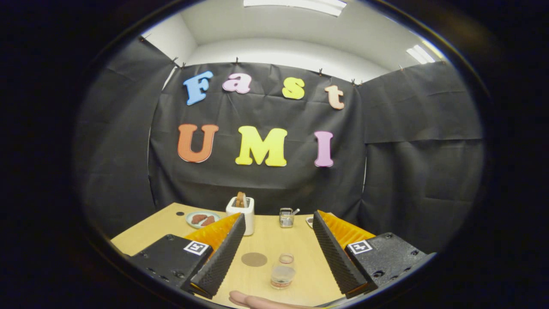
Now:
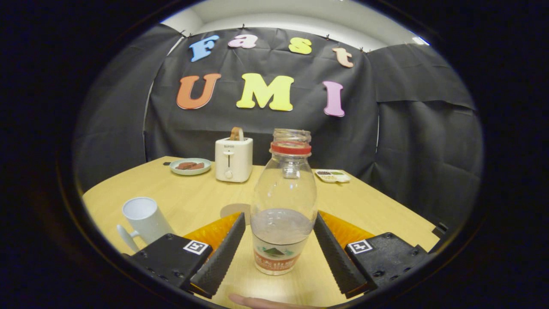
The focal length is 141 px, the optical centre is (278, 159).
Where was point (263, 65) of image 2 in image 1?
[258, 116]
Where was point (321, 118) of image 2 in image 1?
[312, 169]
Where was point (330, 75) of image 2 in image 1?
[321, 122]
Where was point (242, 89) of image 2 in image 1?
[240, 145]
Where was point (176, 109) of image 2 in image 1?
[178, 160]
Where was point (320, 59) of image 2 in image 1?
[312, 103]
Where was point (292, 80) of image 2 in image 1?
[286, 132]
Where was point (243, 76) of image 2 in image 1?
[240, 130]
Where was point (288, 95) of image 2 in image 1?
[282, 150]
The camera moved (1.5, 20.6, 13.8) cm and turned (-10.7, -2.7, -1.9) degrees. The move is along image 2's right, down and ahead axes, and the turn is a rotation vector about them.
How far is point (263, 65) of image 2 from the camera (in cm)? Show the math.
Match in image 1: (258, 116)
Lens distortion: too large to triangulate
Depth by eye ≈ 74.4 cm
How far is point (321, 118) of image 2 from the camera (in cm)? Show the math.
Match in image 1: (312, 169)
Lens distortion: too large to triangulate
Depth by eye ≈ 82.7 cm
